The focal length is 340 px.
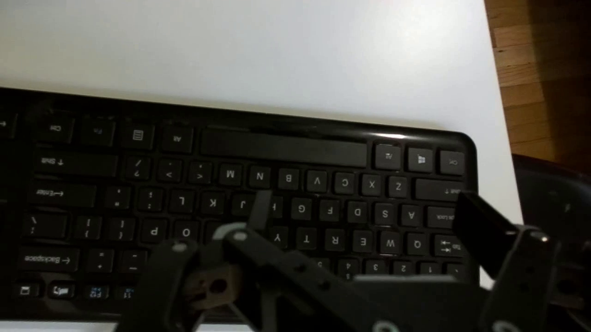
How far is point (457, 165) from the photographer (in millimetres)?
239

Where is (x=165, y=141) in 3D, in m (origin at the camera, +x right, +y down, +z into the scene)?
(-0.084, -0.016, 0.214)

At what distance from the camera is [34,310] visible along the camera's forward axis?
19.6 centimetres

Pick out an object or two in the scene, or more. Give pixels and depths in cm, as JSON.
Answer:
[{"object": "keyboard", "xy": [284, 150], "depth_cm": 22.4}]

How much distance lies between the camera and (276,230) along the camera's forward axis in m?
0.22

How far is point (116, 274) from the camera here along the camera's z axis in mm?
204

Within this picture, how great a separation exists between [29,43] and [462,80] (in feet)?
1.01

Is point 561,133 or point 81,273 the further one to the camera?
point 561,133

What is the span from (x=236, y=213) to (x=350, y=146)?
0.09 meters

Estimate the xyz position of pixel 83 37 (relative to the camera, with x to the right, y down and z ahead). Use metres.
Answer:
(-0.145, -0.088, 0.230)

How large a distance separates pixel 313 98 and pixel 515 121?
3.475 ft

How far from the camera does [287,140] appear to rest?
0.23 meters

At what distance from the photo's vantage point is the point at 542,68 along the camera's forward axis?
42.65 inches

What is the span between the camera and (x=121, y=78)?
23.0 cm

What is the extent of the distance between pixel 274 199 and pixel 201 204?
0.151ft

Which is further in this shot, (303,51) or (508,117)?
(508,117)

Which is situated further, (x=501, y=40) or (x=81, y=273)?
(x=501, y=40)

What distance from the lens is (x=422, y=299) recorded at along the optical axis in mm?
89
